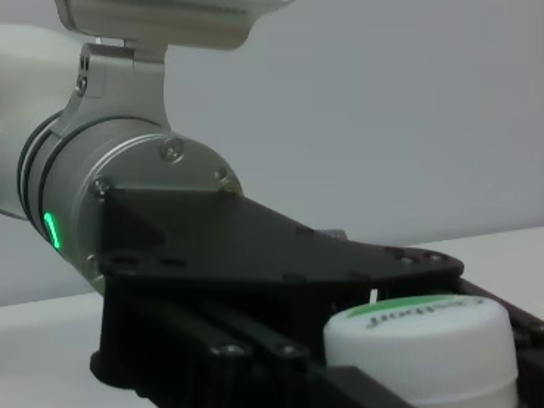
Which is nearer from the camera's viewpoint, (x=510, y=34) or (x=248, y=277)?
(x=248, y=277)

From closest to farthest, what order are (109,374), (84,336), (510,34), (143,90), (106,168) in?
1. (109,374)
2. (106,168)
3. (143,90)
4. (84,336)
5. (510,34)

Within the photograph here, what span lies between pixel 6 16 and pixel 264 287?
0.586 meters

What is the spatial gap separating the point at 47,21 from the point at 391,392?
2.049ft

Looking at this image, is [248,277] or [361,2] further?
[361,2]

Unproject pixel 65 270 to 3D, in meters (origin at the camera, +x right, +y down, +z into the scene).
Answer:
(-0.177, 0.057, 0.760)

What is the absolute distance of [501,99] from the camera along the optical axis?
80.7 cm

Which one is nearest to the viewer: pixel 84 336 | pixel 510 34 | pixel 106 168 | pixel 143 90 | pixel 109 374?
pixel 109 374

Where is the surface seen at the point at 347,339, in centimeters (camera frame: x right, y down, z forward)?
(1.2, 2.1, 13.9)

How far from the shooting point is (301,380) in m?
0.134

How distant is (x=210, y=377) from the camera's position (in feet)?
0.441

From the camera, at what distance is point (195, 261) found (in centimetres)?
16.9

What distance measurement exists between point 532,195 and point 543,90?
0.098 meters

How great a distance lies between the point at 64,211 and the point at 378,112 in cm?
55.8

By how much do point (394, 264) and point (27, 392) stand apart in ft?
1.568

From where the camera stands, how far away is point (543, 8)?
790mm

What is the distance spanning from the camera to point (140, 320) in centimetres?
15.3

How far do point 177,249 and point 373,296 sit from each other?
4.0 cm

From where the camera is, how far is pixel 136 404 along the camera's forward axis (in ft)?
1.904

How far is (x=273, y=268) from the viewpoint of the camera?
0.560 feet

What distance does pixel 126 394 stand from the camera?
59.4cm

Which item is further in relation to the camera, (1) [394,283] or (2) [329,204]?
(2) [329,204]

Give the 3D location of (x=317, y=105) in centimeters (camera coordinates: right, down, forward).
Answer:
(3.9, -8.5, 76.8)
